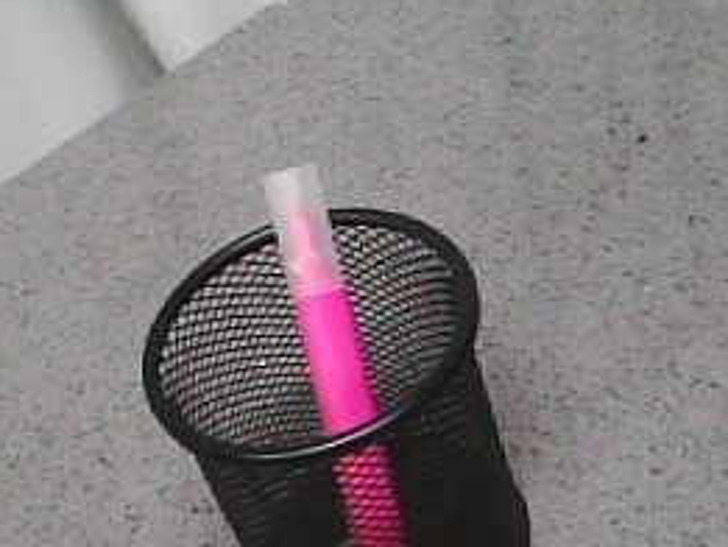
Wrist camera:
depth to the point at (34, 244):
57.0 centimeters
lens-to-point at (542, 545) distance:
39.7 centimeters
the point at (456, 408) depth from viewpoint:
33.6 centimeters
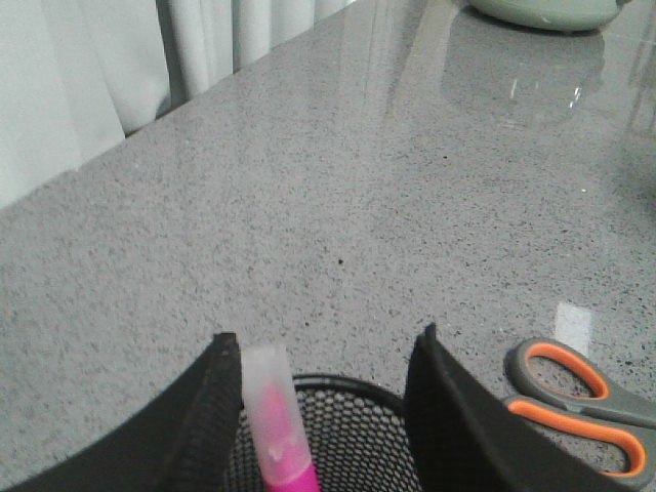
depth to the point at (197, 354):
27.5 centimeters
lens-to-point at (436, 132) distance:
49.9 centimeters
the point at (38, 236) depth from viewpoint:
33.4 centimeters
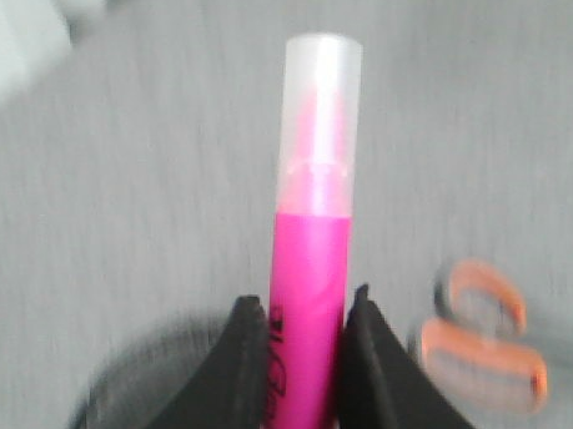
depth to the point at (288, 250):
10.9 centimeters
lens-to-point at (426, 316) distance:
35.8 centimeters
the point at (356, 230) depth from viewpoint:
40.0 centimeters
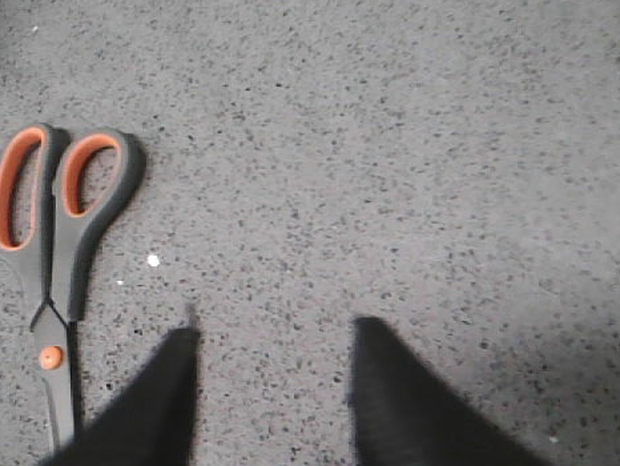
depth to the point at (339, 71):
30.2 centimeters
lens-to-point at (260, 358) distance:
26.1 centimeters
the point at (334, 301) depth from viewpoint:
26.2 centimeters
